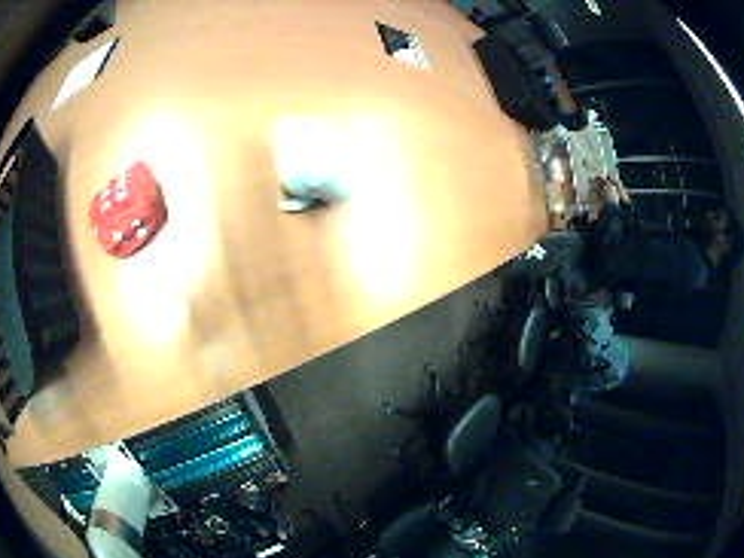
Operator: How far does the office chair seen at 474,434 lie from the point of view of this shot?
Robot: Around 115.4 centimetres.
